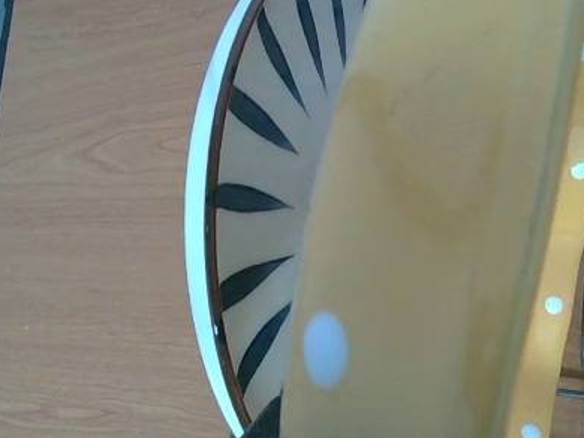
From the camera, how far is point 9,323 in inches?
Around 18.1 inches.

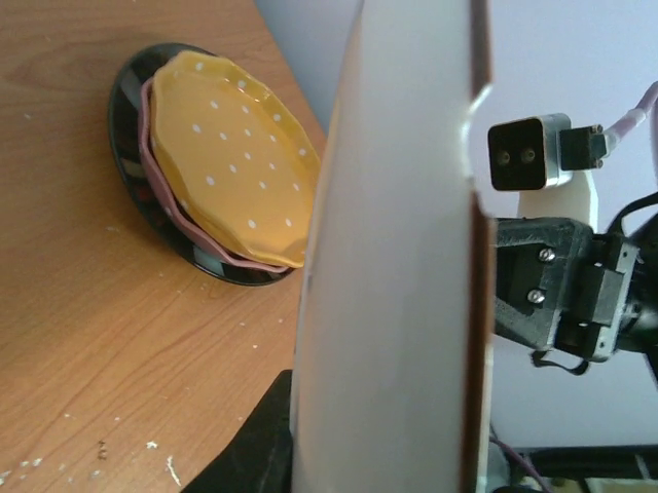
From the camera, how far is point 45,419 in inches?
Around 8.4 inches.

